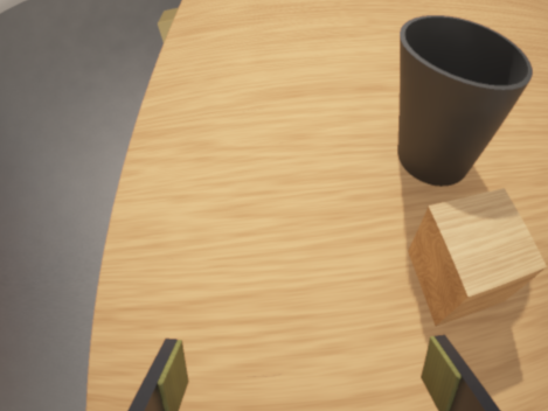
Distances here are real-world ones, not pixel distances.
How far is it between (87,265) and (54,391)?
16.90 inches

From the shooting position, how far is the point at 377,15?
1.224 ft

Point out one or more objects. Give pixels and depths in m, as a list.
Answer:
- cube (472, 255): 0.143 m
- cup (449, 103): 0.159 m

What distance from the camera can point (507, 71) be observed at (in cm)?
17.4

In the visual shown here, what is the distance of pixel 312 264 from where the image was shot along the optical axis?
204 millimetres

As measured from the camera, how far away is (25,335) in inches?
35.96

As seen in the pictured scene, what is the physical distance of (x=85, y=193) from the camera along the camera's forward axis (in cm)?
122.6

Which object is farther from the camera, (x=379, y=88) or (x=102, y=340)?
(x=379, y=88)

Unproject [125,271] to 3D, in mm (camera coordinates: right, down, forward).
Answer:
(-97, 43, 213)

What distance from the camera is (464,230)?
5.91 inches

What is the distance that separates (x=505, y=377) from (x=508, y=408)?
18 mm

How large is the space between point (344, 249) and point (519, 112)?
0.221 m

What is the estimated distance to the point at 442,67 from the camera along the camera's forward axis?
0.210 metres

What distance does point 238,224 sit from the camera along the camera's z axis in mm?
225

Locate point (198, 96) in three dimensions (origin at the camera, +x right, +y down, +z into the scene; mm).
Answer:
(-70, -100, 308)

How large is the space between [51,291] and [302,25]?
1121 millimetres
